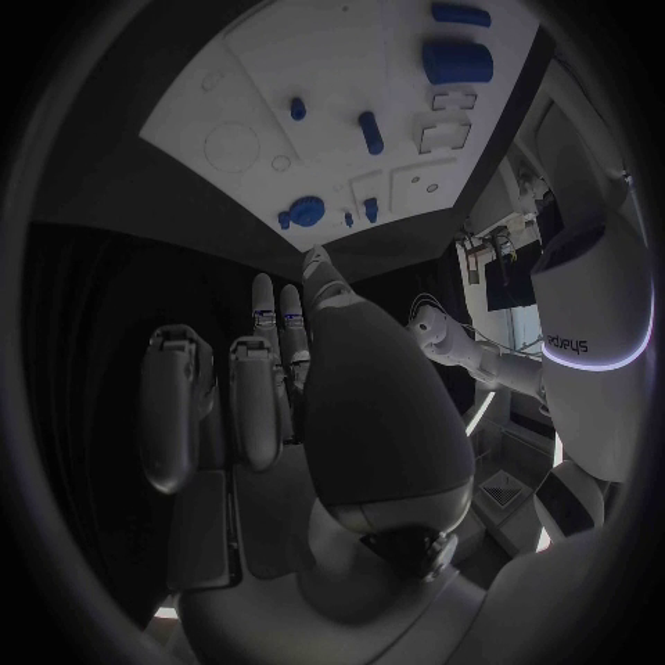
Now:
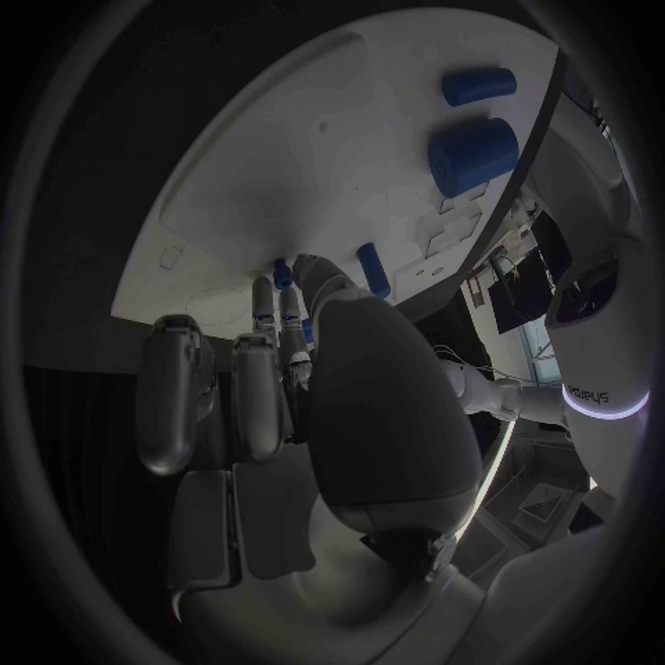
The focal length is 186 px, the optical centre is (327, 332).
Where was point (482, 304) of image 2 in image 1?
[477, 283]
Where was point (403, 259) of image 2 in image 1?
[401, 157]
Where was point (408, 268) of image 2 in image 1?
[404, 169]
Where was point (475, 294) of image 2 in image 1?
[472, 271]
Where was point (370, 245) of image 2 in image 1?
[371, 115]
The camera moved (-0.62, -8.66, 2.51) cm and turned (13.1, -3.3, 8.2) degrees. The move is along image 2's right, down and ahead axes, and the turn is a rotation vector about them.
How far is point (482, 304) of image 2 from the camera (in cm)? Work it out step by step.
Same point in image 1: (477, 283)
Lens distortion: too large to triangulate
Estimated depth ≈ 217.9 cm
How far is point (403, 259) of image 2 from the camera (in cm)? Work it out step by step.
Same point in image 1: (401, 157)
Lens distortion: too large to triangulate
Estimated depth ≈ 21.7 cm
